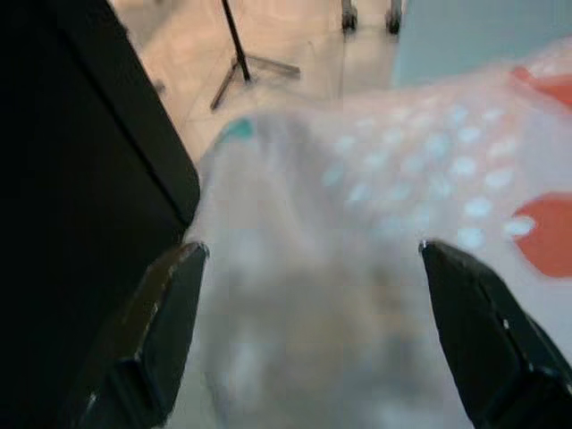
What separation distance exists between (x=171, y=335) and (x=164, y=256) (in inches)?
0.82

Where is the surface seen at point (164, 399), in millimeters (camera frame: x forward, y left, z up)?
(78, 27, -41)

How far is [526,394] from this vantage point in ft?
0.23

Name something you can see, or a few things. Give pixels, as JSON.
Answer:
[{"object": "pillow cloth", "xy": [357, 232]}]

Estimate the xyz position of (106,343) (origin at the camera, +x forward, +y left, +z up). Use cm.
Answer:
(7.0, 3.5, -2.5)

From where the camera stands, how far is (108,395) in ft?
0.21

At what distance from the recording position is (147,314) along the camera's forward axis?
0.07 m

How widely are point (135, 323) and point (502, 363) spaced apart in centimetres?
7.4

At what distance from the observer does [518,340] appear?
2.73 inches

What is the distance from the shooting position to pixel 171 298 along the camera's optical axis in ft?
0.27

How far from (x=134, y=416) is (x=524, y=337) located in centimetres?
7.8

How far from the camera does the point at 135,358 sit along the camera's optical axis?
0.07 metres

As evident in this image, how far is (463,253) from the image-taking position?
0.10 meters

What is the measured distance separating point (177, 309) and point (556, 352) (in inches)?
3.10

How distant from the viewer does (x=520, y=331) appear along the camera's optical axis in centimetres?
7.1
